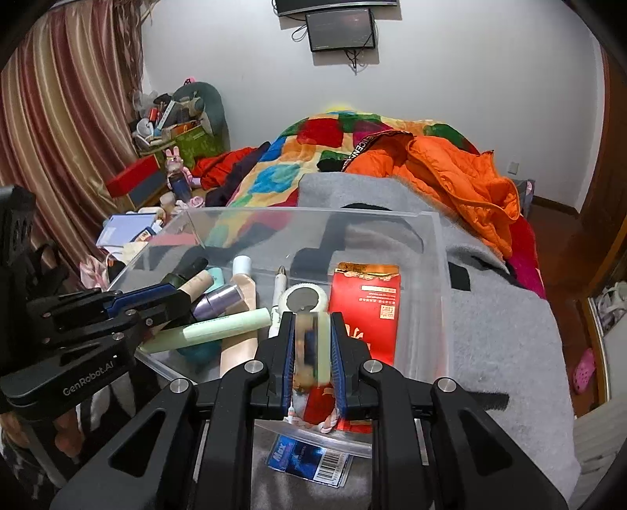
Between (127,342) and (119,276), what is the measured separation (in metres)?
0.12

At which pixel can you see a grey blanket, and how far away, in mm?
(502, 345), 142 mm

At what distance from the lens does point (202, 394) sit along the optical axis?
0.213 feet

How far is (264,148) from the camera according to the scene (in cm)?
100.5

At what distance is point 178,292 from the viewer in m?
0.15

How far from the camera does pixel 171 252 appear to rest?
233mm

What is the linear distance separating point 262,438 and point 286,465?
0.03m

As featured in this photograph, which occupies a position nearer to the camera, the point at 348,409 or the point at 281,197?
the point at 348,409

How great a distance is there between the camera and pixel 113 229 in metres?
0.72

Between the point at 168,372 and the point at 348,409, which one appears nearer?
the point at 348,409

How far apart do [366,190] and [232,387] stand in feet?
1.06

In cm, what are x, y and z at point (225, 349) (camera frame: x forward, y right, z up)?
(17.5, -6.6, -7.1)

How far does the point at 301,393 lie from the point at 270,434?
38 mm

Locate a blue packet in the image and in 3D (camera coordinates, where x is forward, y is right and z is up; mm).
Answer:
[310,463], at (111, 1, -126)

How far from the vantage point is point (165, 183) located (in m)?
1.11

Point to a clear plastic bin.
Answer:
[439, 251]

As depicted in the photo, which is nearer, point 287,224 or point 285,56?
point 287,224

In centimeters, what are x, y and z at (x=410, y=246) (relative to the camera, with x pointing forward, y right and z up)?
(18.7, 8.3, 1.1)

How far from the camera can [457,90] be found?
103.4cm

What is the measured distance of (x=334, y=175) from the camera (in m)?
0.36

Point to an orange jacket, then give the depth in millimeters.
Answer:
(463,173), 358 millimeters
